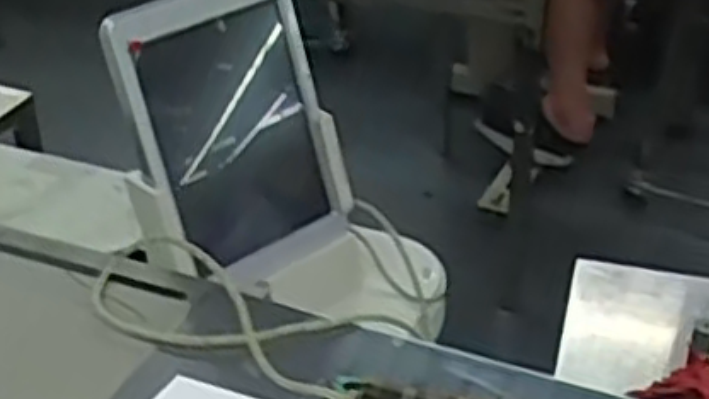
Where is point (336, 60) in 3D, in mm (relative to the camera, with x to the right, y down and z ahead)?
(-50, -388, 2949)

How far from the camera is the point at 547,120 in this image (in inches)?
95.62

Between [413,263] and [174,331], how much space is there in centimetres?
28.3

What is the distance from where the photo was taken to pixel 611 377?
3.371 feet

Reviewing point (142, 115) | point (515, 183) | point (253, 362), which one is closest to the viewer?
point (253, 362)

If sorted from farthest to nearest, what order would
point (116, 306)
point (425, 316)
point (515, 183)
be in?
point (515, 183), point (425, 316), point (116, 306)

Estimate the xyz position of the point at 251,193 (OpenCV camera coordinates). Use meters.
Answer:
(-0.075, -0.004, 0.763)

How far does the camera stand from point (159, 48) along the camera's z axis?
69.5 centimetres

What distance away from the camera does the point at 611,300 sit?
104.3 cm

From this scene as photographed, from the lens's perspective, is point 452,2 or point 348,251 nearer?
point 348,251

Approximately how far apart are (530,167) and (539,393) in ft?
6.012

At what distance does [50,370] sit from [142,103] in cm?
19.3

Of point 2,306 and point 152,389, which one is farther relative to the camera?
point 2,306

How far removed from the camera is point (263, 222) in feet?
2.559

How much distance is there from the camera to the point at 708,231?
2.182 m

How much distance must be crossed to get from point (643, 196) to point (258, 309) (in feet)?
5.649

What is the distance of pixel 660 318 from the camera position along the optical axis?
1.028 metres

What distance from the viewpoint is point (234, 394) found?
541mm

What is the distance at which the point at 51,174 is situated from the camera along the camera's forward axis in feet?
3.154

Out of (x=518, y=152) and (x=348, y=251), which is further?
(x=518, y=152)

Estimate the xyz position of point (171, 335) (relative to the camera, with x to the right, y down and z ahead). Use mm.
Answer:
(-101, 75, 582)

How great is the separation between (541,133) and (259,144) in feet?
5.815

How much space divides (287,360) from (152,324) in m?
0.100
